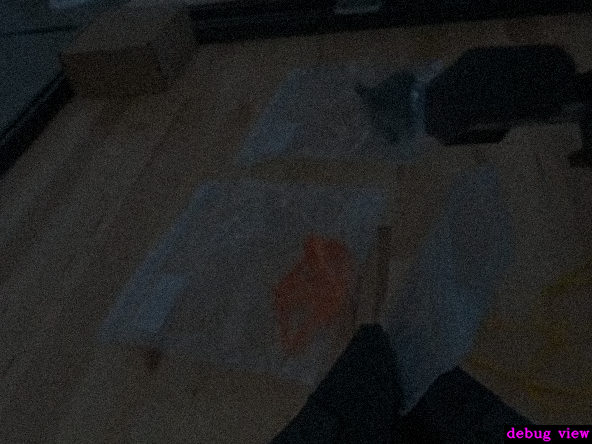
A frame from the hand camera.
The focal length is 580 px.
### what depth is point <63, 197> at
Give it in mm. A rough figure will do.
Approximately 500 millimeters.

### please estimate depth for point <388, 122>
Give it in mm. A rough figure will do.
I'd say 479 millimeters.

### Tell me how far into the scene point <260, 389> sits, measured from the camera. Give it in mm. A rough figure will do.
About 316 millimeters.

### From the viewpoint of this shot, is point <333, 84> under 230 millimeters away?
no

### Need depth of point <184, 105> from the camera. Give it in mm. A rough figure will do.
The depth is 582 millimeters.

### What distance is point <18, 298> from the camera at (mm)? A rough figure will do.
Point <18, 298> sits about 412 millimeters away.

